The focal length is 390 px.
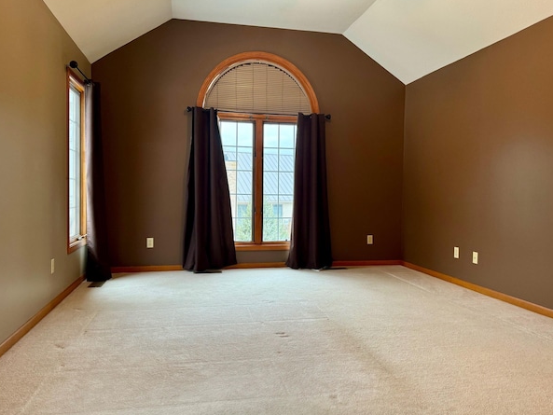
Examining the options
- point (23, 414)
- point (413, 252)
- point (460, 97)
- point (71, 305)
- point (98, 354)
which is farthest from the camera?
point (413, 252)

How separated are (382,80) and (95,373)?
439cm

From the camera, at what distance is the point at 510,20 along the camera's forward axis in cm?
318

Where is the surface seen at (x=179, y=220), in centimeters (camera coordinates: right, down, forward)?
(-111, 15, 443)

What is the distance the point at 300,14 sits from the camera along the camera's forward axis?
422 cm

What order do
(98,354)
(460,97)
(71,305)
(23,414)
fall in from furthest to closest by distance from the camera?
(460,97)
(71,305)
(98,354)
(23,414)

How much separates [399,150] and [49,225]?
393cm

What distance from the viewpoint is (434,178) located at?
4.36 metres

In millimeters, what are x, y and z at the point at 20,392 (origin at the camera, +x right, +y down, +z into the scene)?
(-1180, 852, 1796)

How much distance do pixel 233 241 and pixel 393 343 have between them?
8.18 ft

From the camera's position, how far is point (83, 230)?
392 cm

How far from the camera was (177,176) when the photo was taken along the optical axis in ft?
14.5

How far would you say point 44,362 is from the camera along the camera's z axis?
2104 mm

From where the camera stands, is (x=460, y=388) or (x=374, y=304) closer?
(x=460, y=388)

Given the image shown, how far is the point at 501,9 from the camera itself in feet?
10.3

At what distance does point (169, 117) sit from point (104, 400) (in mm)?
3277

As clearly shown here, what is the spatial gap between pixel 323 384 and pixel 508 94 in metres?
2.95

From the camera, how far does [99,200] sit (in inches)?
151

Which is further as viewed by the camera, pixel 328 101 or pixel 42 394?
pixel 328 101

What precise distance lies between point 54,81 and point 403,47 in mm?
3474

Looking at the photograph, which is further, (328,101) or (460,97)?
(328,101)

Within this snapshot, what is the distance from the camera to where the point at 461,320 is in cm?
286

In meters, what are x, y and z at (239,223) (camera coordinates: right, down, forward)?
(-0.45, 0.19, 4.66)
